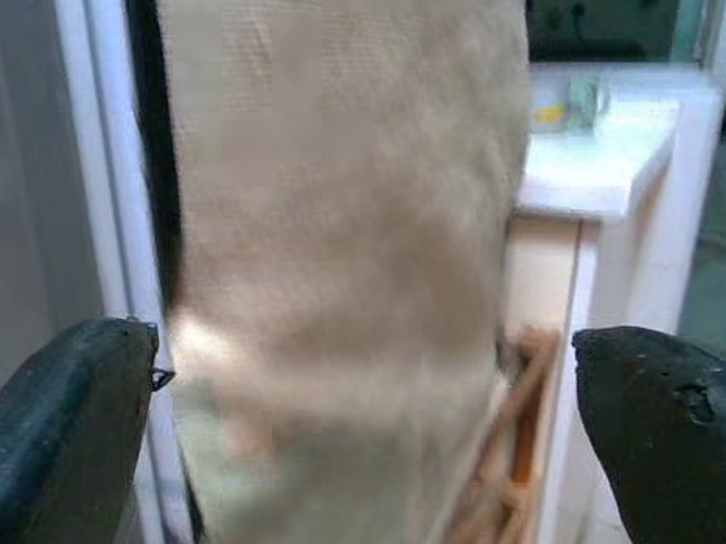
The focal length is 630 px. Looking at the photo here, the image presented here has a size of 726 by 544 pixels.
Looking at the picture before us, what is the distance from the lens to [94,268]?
19.8 centimetres

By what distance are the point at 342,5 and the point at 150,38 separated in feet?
0.264

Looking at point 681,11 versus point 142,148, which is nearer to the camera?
point 142,148

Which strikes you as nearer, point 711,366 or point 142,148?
point 711,366

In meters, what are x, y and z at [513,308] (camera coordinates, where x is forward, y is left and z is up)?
(0.681, -0.160, -0.039)

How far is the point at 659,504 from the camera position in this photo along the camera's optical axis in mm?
81

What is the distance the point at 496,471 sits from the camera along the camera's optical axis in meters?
0.661

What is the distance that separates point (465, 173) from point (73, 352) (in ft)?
1.020

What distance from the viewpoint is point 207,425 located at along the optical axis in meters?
0.207

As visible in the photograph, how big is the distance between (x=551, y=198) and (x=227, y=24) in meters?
0.497

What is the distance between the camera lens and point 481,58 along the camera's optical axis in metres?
0.364

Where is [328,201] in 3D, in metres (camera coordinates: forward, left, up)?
(0.236, 0.013, 0.027)

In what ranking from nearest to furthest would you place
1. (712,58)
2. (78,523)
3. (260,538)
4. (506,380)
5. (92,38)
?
(78,523) → (92,38) → (260,538) → (506,380) → (712,58)

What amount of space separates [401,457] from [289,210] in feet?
0.609

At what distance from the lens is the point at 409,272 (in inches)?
12.32

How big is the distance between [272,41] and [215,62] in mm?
24

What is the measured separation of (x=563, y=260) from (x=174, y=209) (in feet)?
1.742

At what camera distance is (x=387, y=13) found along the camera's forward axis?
0.254m

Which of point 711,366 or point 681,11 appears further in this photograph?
point 681,11

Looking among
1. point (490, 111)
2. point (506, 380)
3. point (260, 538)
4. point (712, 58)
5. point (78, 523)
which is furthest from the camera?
point (712, 58)

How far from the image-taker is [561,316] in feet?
2.190

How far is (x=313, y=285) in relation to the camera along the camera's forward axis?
9.29 inches

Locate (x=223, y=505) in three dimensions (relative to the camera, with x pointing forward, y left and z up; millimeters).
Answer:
(219, 50, -83)
